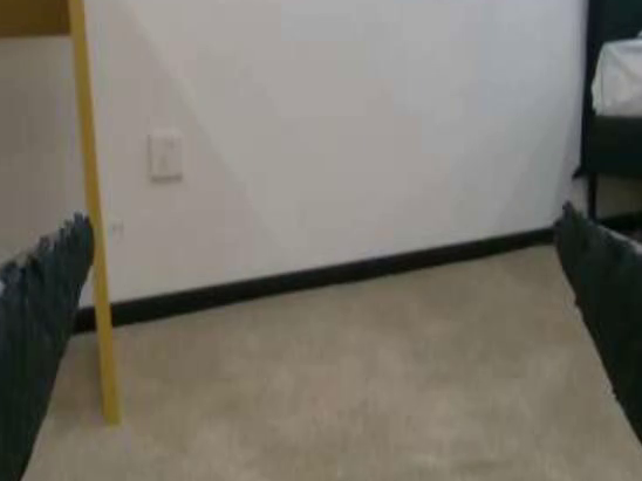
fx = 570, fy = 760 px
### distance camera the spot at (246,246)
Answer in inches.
62.1 inches.

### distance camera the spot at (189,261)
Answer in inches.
59.9 inches.

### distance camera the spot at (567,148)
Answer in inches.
78.1 inches.

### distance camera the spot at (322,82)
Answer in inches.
63.8 inches.

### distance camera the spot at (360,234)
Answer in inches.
67.2 inches.

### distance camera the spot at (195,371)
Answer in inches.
47.9 inches.

